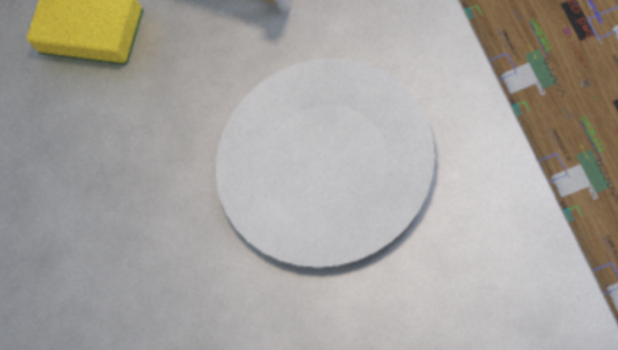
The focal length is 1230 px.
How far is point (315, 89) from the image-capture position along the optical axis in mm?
1292

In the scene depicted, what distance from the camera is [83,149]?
1332 mm

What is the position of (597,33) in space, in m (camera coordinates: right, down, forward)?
(0.456, -0.224, 1.955)

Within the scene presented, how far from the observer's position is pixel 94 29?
133.7 centimetres

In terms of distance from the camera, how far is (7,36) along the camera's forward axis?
4.600 feet

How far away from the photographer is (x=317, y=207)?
4.110ft

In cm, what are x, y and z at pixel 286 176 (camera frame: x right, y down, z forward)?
(-2.3, 0.2, 127.1)

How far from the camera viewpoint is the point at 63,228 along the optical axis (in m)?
1.304

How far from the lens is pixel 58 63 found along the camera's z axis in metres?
1.376

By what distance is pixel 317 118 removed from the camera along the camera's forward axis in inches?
50.65

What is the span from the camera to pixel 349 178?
4.124ft

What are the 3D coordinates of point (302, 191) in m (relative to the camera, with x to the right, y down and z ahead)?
(-0.007, 0.016, 1.262)
